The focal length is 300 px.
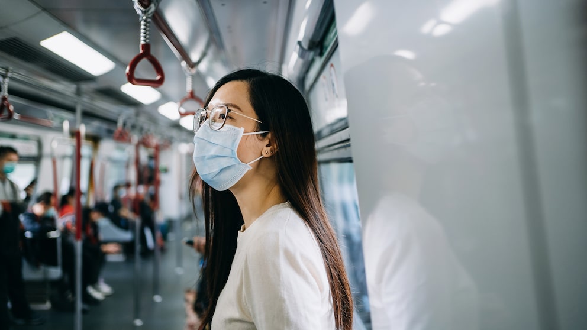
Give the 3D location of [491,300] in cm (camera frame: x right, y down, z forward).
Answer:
(38, 26, 57)

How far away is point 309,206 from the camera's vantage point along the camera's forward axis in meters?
0.87

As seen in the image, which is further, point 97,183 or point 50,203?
point 97,183

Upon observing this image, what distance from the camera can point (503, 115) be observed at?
0.51 m

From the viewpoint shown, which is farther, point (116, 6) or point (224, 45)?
point (224, 45)

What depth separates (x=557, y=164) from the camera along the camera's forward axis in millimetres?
437

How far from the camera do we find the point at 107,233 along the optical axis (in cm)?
663

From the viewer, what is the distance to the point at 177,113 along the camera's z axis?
173 inches

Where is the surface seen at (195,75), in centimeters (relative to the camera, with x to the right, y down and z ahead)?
(-98, -89, 299)

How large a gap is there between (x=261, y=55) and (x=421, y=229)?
2.25 m

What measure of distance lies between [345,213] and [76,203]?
2171 millimetres

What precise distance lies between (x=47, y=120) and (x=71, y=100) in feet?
3.12

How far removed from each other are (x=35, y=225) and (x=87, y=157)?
350 cm

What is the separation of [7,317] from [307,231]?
3278 millimetres

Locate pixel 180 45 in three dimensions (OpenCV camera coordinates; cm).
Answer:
(-68, -72, 180)

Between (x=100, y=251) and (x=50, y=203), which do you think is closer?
(x=50, y=203)

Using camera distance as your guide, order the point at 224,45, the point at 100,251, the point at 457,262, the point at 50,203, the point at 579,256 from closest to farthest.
the point at 579,256, the point at 457,262, the point at 224,45, the point at 50,203, the point at 100,251

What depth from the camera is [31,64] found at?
7.09ft

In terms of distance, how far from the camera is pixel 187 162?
32.8 ft

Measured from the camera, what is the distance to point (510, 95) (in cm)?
49

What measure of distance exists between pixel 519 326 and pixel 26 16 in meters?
2.41

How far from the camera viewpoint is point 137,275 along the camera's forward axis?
11.0 feet

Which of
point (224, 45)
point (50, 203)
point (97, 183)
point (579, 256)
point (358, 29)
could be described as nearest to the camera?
point (579, 256)
